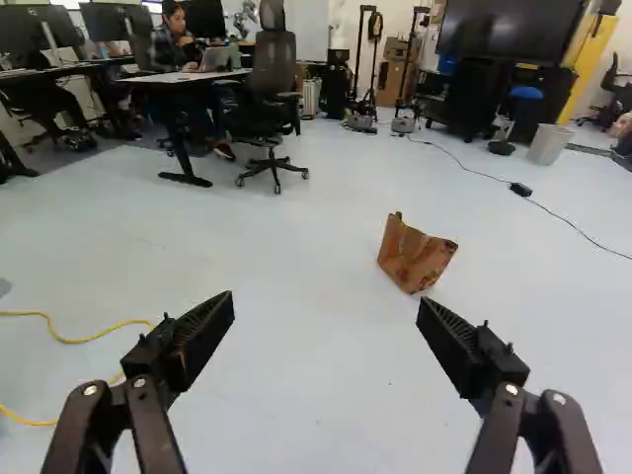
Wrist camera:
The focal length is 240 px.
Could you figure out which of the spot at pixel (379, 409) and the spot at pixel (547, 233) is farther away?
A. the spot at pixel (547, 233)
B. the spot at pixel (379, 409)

A

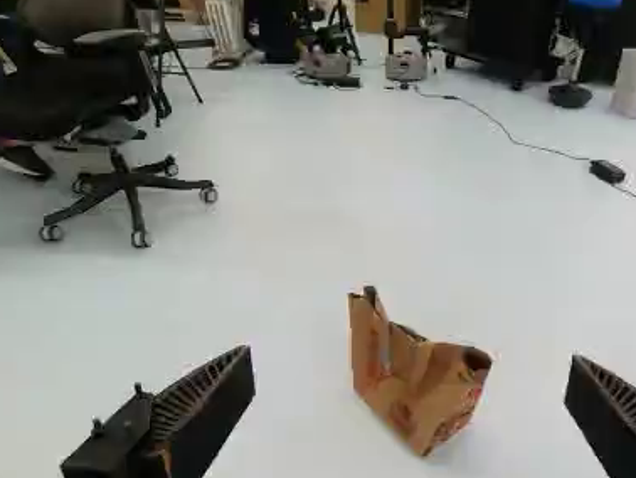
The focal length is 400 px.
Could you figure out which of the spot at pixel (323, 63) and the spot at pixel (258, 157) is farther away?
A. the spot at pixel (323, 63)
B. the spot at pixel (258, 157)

A

